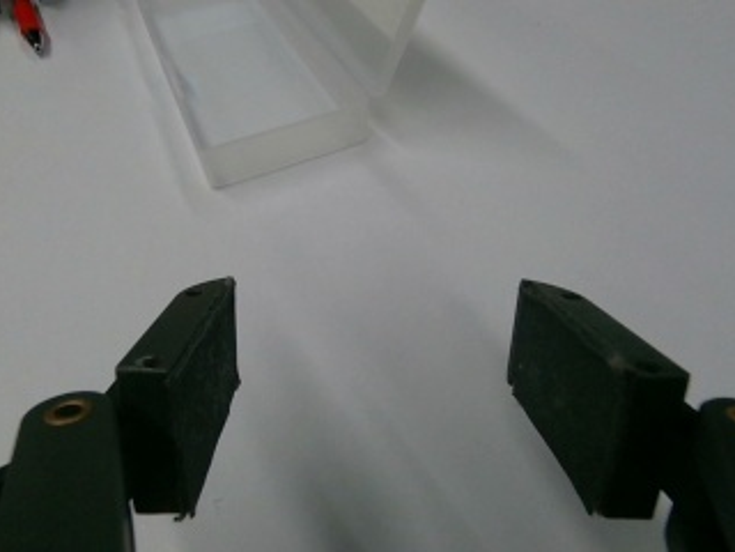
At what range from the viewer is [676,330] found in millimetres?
157

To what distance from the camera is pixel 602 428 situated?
0.249 feet

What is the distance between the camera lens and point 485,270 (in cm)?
16.9

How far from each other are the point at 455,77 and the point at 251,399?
177 millimetres

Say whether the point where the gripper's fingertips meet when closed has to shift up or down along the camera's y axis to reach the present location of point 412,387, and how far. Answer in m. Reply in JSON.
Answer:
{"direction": "down", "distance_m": 0.025}

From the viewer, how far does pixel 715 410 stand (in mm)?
69

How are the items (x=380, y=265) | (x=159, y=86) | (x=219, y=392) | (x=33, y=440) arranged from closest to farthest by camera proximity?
(x=33, y=440) < (x=219, y=392) < (x=380, y=265) < (x=159, y=86)

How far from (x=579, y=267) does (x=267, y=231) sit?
10.7 cm

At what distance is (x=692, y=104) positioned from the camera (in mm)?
224

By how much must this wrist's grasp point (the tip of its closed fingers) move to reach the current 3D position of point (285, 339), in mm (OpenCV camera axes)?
(-25, 13, 40)

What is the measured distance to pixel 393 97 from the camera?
0.229 m

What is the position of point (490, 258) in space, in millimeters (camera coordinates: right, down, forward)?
(41, -6, 172)

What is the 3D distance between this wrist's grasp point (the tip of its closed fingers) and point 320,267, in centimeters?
6.0

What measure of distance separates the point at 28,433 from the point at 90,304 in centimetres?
11.3

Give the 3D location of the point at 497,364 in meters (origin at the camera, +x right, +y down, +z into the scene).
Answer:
(0.037, 0.026, 0.149)

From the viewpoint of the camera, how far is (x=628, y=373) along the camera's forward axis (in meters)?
0.071

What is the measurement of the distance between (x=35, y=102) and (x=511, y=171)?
22.7cm

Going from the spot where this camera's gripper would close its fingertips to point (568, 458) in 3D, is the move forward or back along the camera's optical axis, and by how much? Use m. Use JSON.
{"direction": "back", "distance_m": 0.027}

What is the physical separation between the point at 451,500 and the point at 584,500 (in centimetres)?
5.1

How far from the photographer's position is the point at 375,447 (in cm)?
13.3

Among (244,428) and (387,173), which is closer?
(244,428)

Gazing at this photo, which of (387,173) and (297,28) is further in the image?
(297,28)

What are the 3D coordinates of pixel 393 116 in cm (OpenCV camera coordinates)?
(1.1, -7.0, 22.1)

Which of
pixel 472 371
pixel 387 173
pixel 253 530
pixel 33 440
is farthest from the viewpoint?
pixel 387 173

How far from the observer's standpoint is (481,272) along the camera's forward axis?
0.554 ft

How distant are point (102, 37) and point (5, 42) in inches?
2.34
